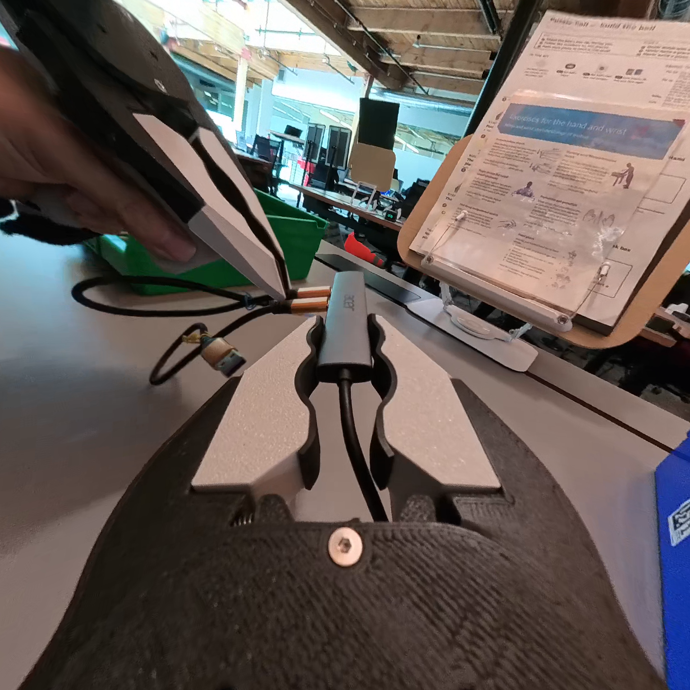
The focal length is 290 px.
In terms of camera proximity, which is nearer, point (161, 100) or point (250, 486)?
point (250, 486)

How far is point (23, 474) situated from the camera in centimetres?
15.0

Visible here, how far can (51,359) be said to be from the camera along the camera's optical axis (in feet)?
0.706

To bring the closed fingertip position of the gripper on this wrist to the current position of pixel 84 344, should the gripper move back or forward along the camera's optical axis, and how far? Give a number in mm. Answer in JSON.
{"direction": "forward", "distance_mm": 84}

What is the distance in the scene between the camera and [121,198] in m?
0.138

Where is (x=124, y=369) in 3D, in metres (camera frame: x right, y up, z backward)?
(-0.173, -0.020, -0.227)

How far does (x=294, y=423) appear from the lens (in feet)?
0.253

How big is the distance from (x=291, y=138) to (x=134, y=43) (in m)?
5.558

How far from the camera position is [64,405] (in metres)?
0.188

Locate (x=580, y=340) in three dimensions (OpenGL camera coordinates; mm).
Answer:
(298, 5, -367)

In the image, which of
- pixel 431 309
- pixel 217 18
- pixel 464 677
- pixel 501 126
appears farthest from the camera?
pixel 217 18

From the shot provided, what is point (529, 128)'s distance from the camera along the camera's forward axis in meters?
0.428

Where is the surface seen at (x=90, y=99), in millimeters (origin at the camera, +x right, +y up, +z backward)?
(-93, 89, -105)

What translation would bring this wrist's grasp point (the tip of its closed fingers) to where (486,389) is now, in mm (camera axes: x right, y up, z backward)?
(182, -71, -219)

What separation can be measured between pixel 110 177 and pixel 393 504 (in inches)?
9.42

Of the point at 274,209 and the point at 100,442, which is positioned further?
the point at 274,209

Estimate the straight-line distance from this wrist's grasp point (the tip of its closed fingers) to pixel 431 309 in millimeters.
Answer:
463

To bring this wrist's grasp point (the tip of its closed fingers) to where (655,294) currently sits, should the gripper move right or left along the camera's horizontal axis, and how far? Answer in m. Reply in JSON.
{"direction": "right", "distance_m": 0.371}

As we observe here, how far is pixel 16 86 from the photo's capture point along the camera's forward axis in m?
0.118

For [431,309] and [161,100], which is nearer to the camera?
[161,100]

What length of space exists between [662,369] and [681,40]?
1.722m

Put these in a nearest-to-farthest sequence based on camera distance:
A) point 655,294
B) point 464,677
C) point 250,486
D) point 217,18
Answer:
1. point 464,677
2. point 250,486
3. point 655,294
4. point 217,18

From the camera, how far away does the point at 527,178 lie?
0.417m

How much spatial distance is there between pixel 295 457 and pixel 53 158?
0.556ft

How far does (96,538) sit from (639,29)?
810mm

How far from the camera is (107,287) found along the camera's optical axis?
0.315 m

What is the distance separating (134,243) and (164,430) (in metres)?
0.196
